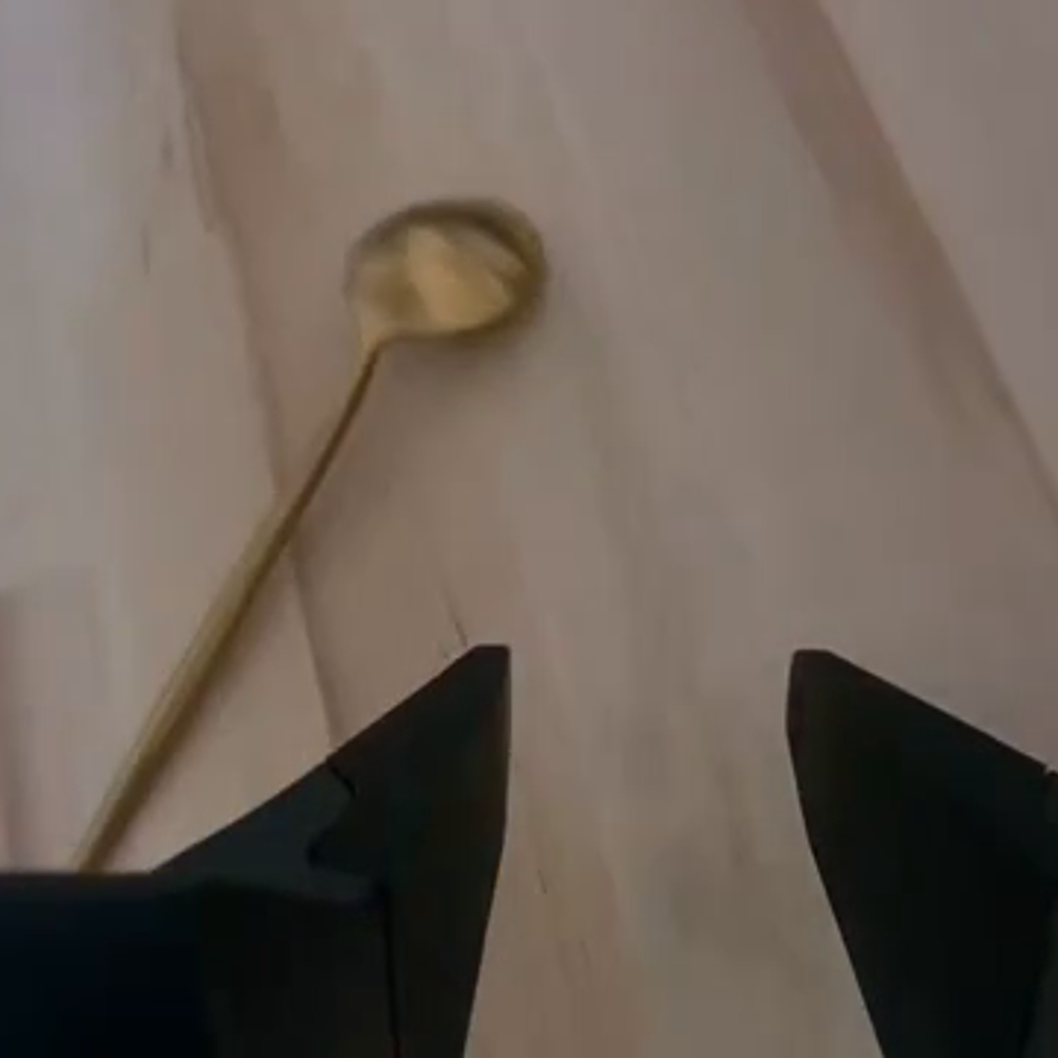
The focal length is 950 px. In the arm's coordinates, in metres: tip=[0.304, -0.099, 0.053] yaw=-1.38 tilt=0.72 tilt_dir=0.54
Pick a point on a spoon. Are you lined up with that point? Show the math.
Spoon: at (339, 442)
Where the gripper would land if lowered straight down: (738, 752)
Offset right in the picture ≈ -0.078 m
Offset up in the picture ≈ 0.065 m
Picture right, in the arm's axes = (cos(yaw), sin(yaw)) = (cos(-1.38), sin(-1.38)) = (0.190, -0.982)
Picture up, in the arm's axes = (-sin(yaw), cos(yaw)) = (0.982, 0.190)
Move = offset right × picture right + offset up × picture up = -0.078 × (0.190, -0.982) + 0.065 × (0.982, 0.190) = (0.049, 0.089) m
New position = tip + move = (0.304, -0.099) + (0.049, 0.089) = (0.353, -0.010) m
Length of the move = √(0.049² + 0.089²) = 0.102 m
Lined up (within 0.02 m)? 0.102 ≥ 0.02, so no
